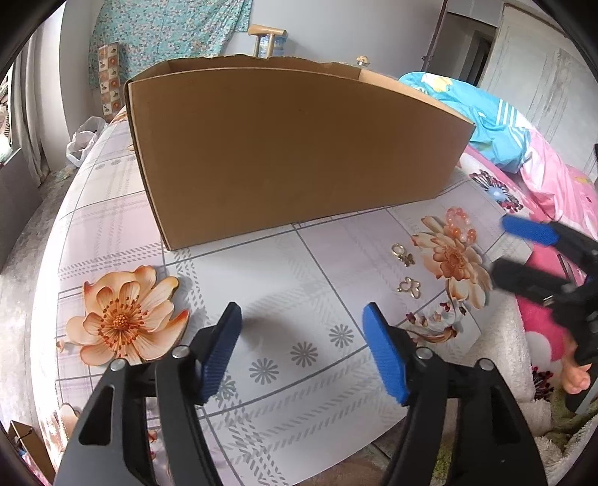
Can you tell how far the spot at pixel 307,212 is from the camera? Approximately 17.5 cm.
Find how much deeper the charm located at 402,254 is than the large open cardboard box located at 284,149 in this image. 6.0 cm behind.
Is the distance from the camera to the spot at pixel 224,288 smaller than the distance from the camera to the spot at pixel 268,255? Yes.
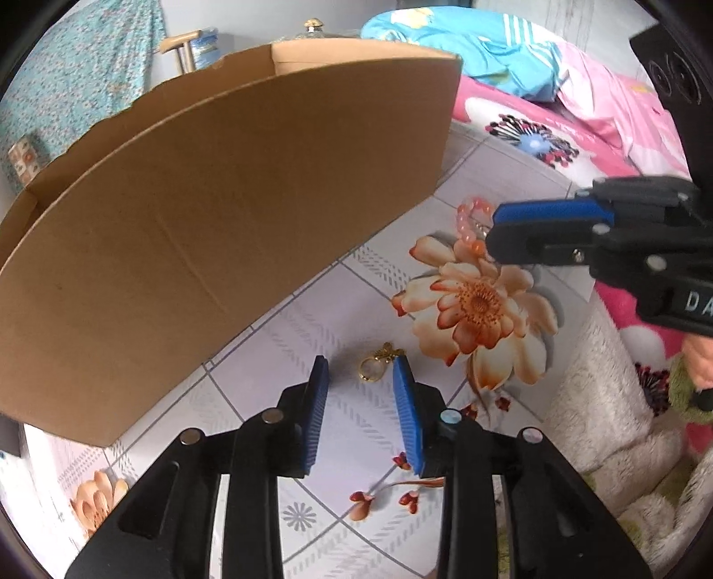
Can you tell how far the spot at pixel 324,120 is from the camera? Approximately 8.5 cm.
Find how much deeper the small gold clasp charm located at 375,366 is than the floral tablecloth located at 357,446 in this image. 2.0 cm behind.
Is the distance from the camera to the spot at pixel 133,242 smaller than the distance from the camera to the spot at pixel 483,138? Yes.
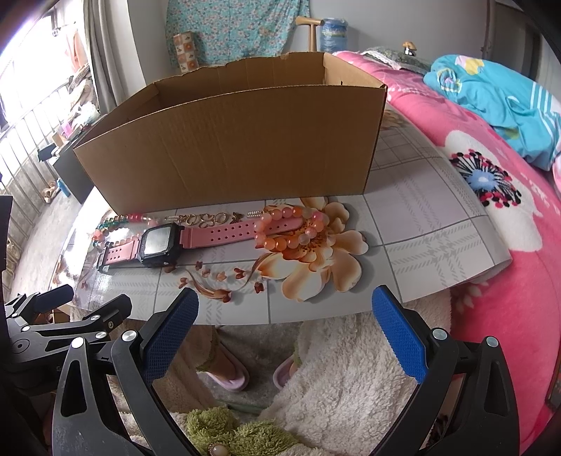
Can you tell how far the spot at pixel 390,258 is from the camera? Approximately 16.3 cm.
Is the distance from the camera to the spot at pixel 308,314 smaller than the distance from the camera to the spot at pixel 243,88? Yes.
